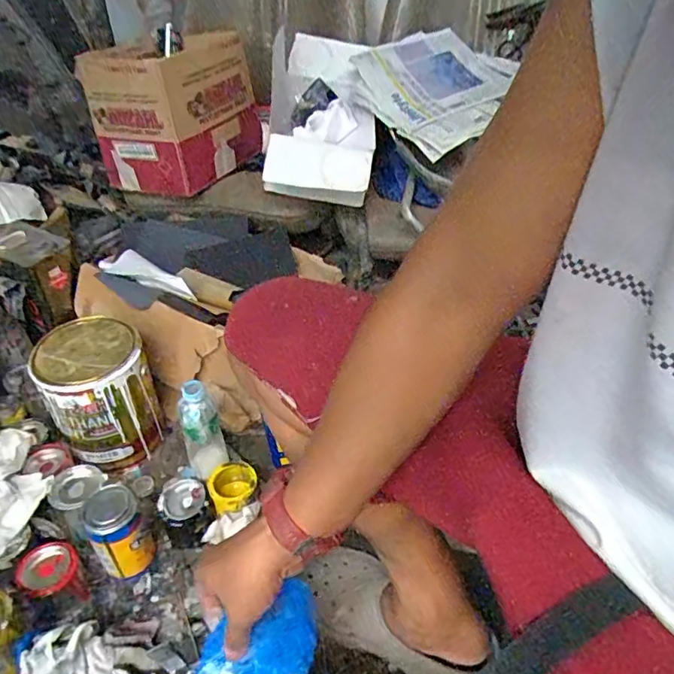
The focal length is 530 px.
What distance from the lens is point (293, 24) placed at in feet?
4.22

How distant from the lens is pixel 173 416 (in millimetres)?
1024

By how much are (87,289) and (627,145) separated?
950 millimetres

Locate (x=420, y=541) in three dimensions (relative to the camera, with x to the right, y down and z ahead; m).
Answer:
(0.094, 0.232, 0.607)

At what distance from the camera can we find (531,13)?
3.926ft

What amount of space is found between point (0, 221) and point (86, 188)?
28.3 cm

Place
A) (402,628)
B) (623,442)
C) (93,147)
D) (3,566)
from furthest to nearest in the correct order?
(93,147) > (3,566) > (402,628) > (623,442)

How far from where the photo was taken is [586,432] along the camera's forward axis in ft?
1.10

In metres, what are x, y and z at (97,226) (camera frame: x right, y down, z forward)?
(-0.541, -0.250, 1.206)

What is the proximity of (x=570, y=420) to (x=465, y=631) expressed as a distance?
0.40 m

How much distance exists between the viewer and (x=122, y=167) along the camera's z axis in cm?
119.4

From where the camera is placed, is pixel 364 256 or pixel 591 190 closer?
pixel 591 190

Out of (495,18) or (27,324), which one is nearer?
(27,324)

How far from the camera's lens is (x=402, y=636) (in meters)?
0.63

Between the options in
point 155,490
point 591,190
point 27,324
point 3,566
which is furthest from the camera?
point 27,324

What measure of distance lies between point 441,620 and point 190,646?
338 mm

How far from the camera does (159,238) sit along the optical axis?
1164 millimetres

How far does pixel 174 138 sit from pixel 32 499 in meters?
0.77

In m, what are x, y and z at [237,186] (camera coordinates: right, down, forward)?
(-0.235, -0.355, 1.263)

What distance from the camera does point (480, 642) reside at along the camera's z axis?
2.057 feet

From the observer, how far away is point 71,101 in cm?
144.4

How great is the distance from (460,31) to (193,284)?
2.784 ft

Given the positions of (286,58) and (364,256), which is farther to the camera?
(286,58)
